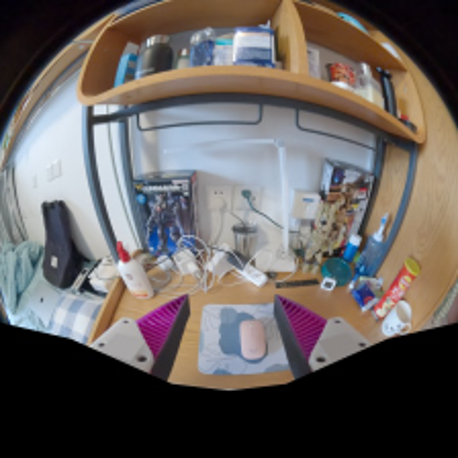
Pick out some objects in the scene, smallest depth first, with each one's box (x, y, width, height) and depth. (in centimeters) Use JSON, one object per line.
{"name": "white power strip", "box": [90, 317, 63, 55], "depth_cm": 6.8}
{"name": "blue floral mouse pad", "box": [198, 303, 92, 71], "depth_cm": 36.6}
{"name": "pink computer mouse", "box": [239, 319, 27, 41], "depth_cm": 36.7}
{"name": "blue snack packet", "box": [352, 282, 26, 29], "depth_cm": 43.7}
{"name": "white bottle with red cap", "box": [117, 241, 38, 58], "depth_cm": 43.9}
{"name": "boxed robot model kit", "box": [321, 159, 53, 90], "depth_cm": 46.9}
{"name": "boxed robot model kit", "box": [133, 170, 65, 86], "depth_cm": 52.0}
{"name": "white power strip", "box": [239, 264, 29, 22], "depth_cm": 54.2}
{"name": "clear glass cup", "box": [233, 223, 25, 37], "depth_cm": 55.8}
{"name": "white desk lamp", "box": [164, 139, 130, 133], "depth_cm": 60.3}

